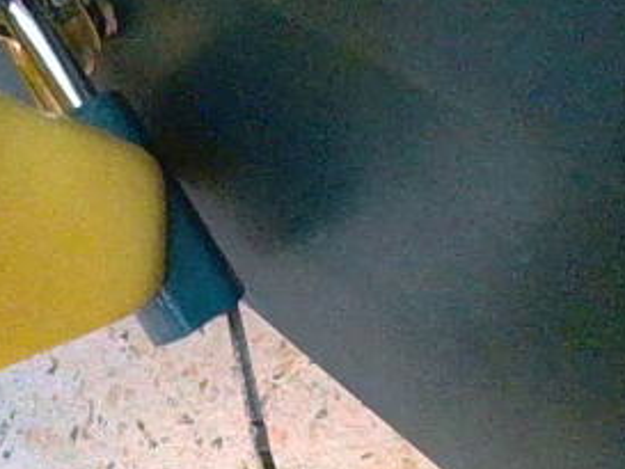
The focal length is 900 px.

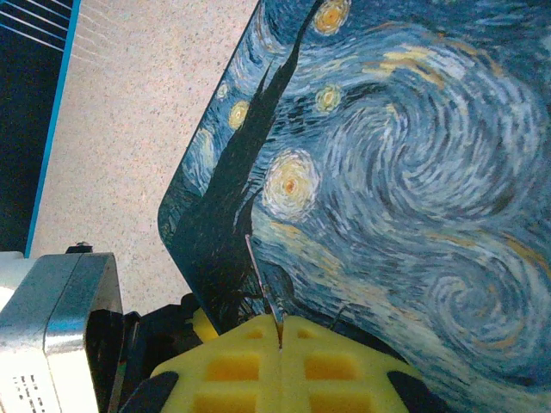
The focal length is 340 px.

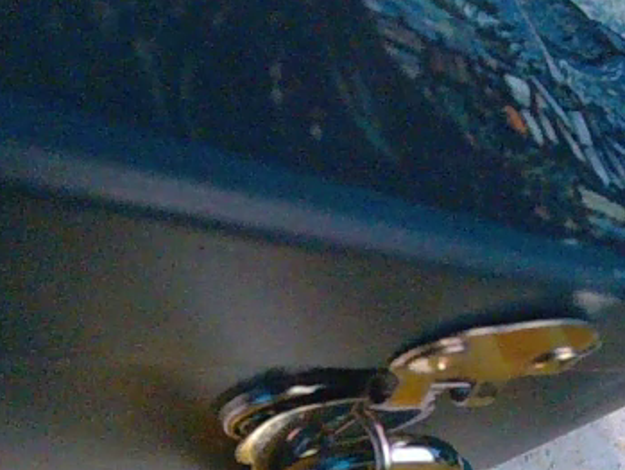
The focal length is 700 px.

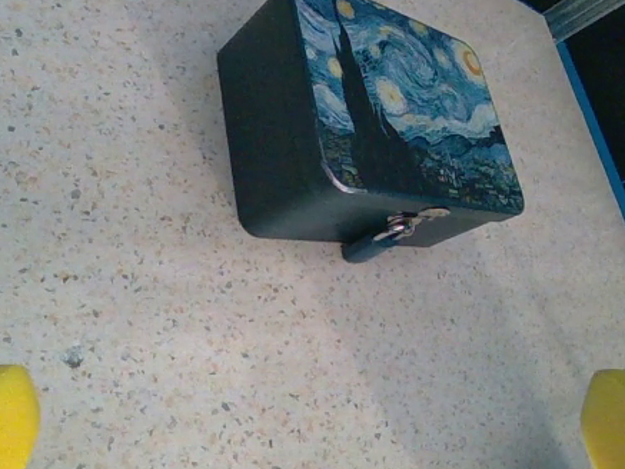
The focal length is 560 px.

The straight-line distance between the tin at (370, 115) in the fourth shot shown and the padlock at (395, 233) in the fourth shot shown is 7.7 centimetres.
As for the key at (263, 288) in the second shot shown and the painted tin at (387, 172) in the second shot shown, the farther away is the key.
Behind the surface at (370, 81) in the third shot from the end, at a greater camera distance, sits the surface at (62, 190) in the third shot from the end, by 38.8 centimetres.
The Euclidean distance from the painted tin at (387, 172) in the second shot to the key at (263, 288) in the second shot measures 5.7 centimetres.
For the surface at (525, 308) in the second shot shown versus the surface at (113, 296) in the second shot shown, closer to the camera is the surface at (525, 308) in the second shot shown.
